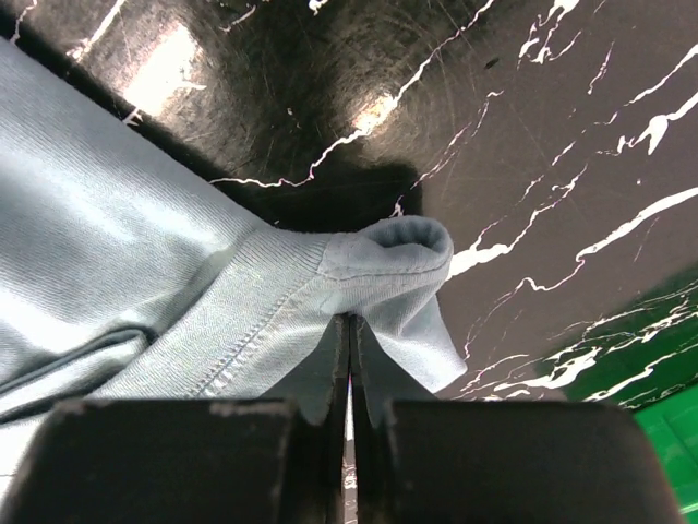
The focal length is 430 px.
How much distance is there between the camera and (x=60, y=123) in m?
0.092

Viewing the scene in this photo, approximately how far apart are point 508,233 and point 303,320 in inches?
3.09

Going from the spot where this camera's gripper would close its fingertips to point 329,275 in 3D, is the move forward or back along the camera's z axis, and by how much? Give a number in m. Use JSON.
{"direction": "back", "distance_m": 0.028}

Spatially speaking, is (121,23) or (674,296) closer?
(121,23)

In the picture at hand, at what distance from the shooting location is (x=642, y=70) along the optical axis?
11.5cm

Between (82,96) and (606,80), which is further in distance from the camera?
(606,80)

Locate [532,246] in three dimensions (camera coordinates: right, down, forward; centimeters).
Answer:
(6.7, -0.8, 15.8)

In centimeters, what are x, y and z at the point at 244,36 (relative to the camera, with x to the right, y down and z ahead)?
(-2.4, -5.1, 9.4)

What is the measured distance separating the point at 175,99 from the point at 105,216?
34 mm

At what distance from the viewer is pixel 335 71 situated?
0.102 m

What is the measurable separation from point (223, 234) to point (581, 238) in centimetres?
12.9

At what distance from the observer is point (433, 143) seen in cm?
12.1

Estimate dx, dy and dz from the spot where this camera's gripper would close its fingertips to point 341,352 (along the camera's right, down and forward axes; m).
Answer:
(-0.001, 0.002, -0.043)

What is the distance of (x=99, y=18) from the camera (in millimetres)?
87

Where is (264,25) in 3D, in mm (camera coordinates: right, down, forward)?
(-19, -53, 93)

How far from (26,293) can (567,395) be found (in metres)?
0.273

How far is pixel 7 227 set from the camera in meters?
0.101

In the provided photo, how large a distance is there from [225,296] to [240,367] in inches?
1.05

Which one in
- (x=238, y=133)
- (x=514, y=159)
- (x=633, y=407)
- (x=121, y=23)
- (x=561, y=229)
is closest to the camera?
(x=121, y=23)

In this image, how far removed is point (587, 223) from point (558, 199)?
0.020 metres

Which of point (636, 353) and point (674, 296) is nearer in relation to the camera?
point (674, 296)

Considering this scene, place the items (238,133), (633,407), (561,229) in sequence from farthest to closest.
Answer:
(633,407), (561,229), (238,133)

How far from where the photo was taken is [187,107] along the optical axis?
0.102m

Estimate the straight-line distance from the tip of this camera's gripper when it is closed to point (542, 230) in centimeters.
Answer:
7.7

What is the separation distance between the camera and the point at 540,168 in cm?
13.3

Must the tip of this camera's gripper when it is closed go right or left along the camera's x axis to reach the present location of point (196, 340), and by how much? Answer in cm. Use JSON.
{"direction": "left", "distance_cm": 4.6}

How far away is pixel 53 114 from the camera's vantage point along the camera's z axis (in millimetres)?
91
